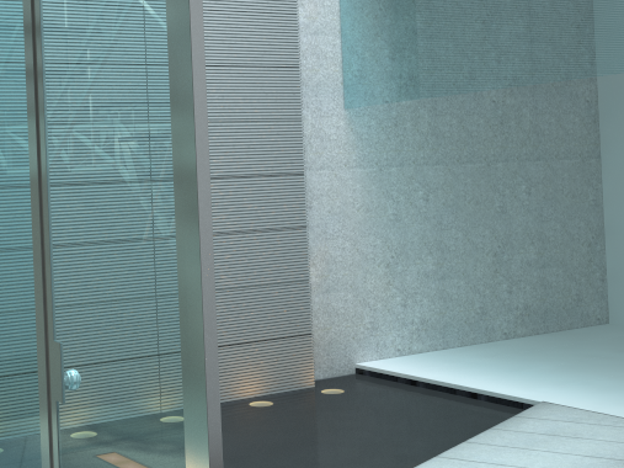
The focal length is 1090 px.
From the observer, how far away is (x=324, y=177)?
262 inches

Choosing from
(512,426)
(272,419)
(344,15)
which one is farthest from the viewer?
(344,15)

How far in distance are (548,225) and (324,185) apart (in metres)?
1.93

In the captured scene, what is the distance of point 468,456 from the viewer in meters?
4.57

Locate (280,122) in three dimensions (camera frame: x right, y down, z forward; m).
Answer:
(-0.18, -0.64, 6.25)

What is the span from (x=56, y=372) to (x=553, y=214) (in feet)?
18.6

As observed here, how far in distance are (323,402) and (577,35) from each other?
2352 mm

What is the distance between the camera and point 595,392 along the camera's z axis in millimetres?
5747

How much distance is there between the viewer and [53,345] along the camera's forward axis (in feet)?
8.58

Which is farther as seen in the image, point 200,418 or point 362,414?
point 362,414

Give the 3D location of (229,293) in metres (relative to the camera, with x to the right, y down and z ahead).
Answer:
(-0.46, 0.33, 6.08)

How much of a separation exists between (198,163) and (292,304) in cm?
438

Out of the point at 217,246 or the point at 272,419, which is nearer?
the point at 272,419

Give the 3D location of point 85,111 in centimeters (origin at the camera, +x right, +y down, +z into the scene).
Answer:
(-50, -27, 238)

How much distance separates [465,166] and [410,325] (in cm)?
113

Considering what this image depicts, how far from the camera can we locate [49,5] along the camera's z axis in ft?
8.27

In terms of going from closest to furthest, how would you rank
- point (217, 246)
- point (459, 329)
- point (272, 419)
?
point (272, 419), point (217, 246), point (459, 329)

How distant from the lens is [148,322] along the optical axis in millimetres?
2182

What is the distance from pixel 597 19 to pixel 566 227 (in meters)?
2.97

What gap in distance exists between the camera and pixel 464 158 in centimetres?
731

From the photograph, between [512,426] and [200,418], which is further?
[512,426]

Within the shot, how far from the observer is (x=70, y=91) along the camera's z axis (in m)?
2.44

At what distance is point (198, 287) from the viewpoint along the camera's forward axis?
1.98m
